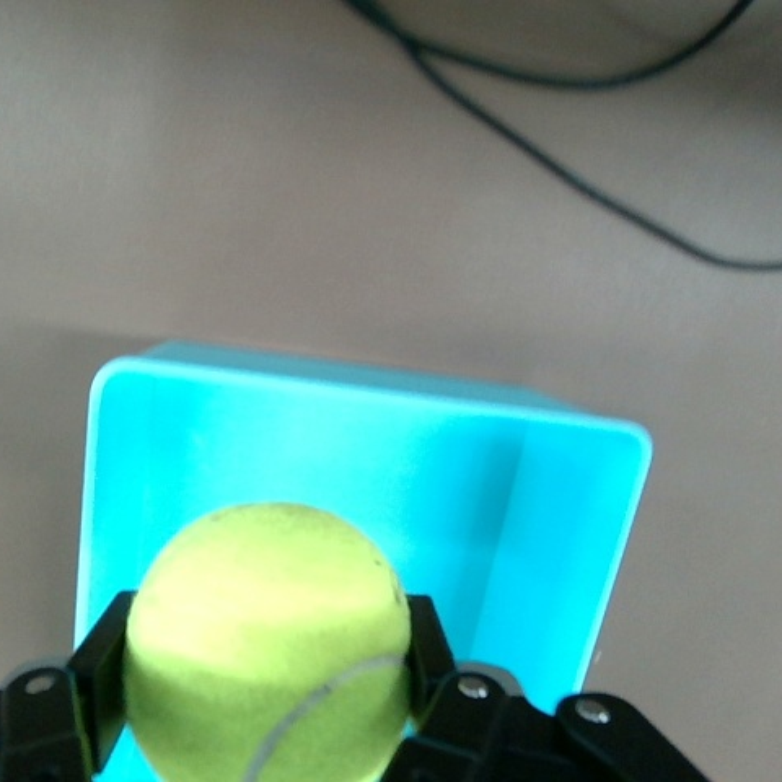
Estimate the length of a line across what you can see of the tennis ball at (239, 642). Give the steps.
Real size ≈ 5.8 cm
Edges: (127, 642), (408, 642)
Size in pixels = 408 − 127 = 281 px
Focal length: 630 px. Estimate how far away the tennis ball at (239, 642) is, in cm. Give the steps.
Distance from the camera = focal length × real size ÷ size in pixels = 630 × 5.8 ÷ 281 = 13.0 cm
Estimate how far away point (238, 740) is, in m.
0.12
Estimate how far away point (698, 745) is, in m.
0.45
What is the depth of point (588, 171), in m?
0.35
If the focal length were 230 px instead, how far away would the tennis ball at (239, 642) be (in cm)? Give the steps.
Distance from the camera = focal length × real size ÷ size in pixels = 230 × 5.8 ÷ 281 = 4.7 cm
